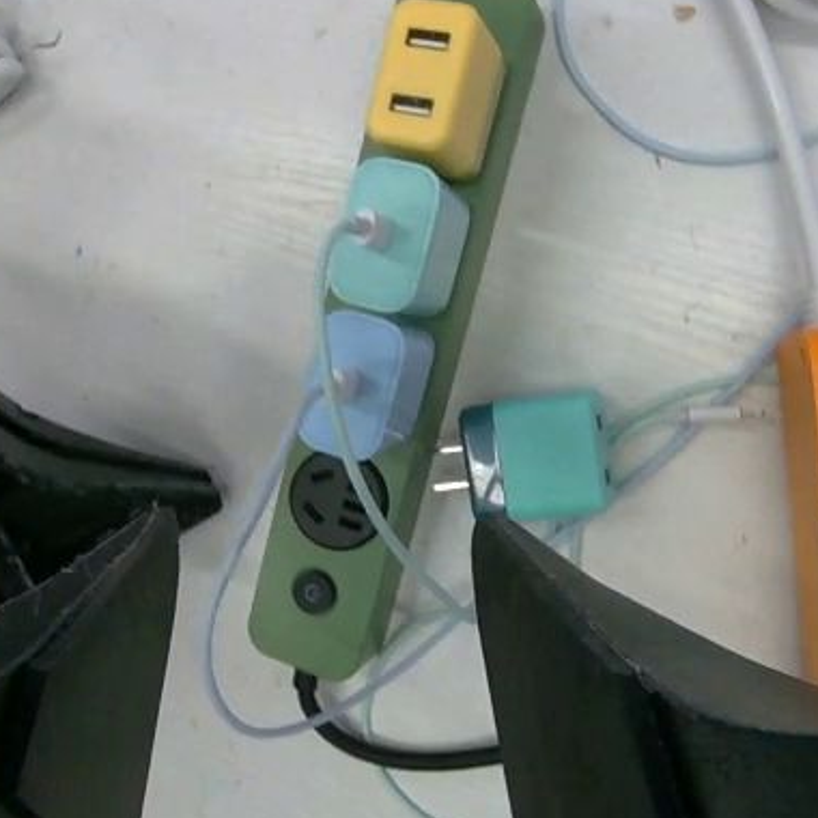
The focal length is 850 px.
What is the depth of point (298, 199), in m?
0.328
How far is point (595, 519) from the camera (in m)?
0.299
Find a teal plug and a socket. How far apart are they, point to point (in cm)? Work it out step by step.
Teal plug: pixel (407, 272), depth: about 24.2 cm
Socket: pixel (330, 644), depth: about 30.8 cm
Gap in the image plane: about 12.5 cm
Depth gap = 30.8 - 24.2 = 6.6 cm
Distance = sqrt(gap in the image plane^2 + depth gap^2) = sqrt(12.5^2 + 6.6^2) = 14.1 cm
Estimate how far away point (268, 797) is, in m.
0.355
